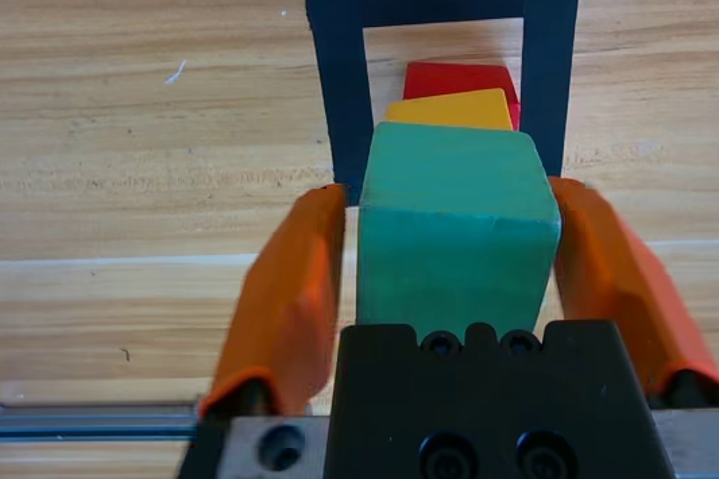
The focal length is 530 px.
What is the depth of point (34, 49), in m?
0.215
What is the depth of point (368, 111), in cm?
22.4
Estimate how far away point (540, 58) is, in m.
0.211
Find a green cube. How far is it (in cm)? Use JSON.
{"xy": [459, 213], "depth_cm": 10.8}
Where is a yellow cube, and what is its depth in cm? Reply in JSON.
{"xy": [483, 109], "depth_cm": 16.3}
